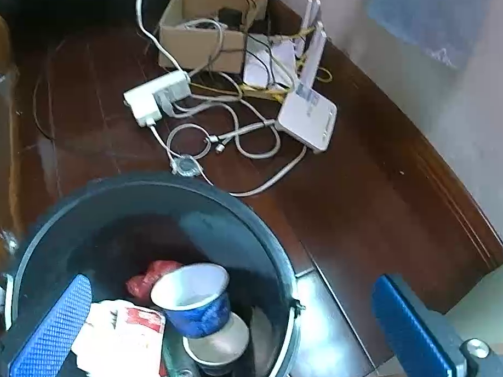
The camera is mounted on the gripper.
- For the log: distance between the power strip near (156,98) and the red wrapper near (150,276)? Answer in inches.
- 15.3 inches
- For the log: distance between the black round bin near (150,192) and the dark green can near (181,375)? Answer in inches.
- 9.2 inches
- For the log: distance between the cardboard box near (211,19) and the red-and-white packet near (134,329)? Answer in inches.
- 30.3 inches
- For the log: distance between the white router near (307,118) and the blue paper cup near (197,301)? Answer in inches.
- 17.9 inches
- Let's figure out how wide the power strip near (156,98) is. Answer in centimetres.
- 8.4 centimetres
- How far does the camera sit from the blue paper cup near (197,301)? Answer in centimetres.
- 34.0 centimetres
